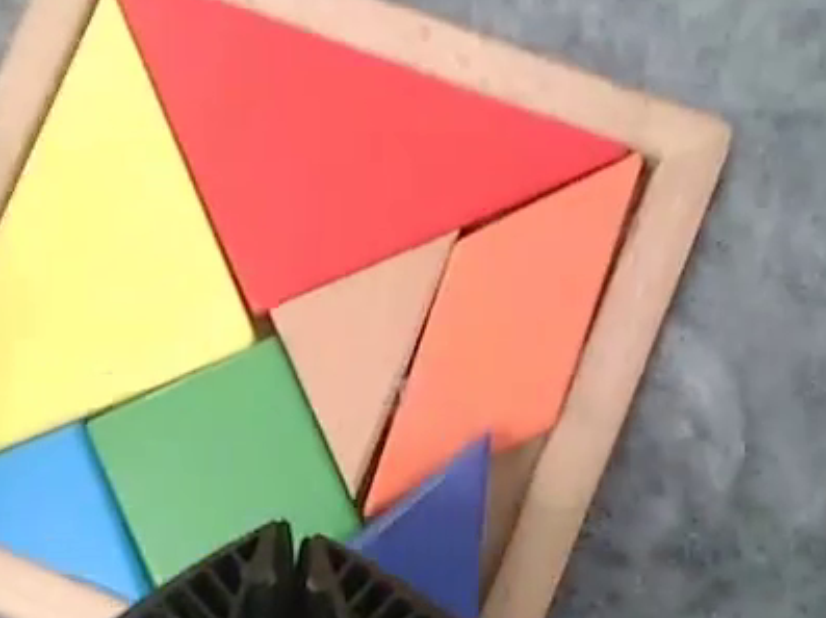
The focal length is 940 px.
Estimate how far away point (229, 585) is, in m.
0.117
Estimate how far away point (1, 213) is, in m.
0.167
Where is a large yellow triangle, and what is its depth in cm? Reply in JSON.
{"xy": [102, 294], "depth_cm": 16.2}
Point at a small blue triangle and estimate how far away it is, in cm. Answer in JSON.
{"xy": [38, 500], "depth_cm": 16.0}
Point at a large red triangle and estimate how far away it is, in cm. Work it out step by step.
Location: (333, 157)
Endpoints: (278, 304), (369, 54)
Size in pixels = √((369 − 278)² + (304 − 54)²) = 266 px
Physical size ≈ 4.6 cm
Depth = focal length × physical size ÷ size in pixels = 940 × 4.6 ÷ 266 = 16.3 cm
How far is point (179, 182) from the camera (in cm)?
16.3
